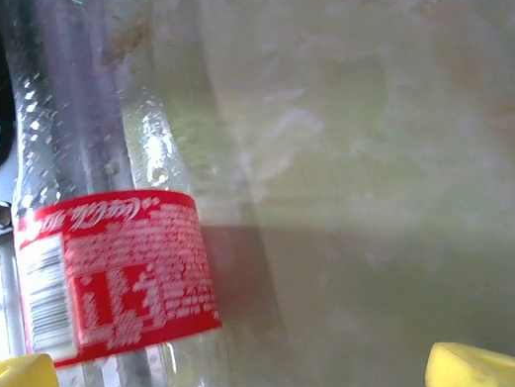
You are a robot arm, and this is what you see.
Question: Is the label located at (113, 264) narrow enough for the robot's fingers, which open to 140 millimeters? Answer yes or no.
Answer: Yes

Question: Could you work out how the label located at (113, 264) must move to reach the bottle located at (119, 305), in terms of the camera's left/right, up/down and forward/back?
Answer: 2 millimeters right, then 11 millimeters down, then 2 millimeters back

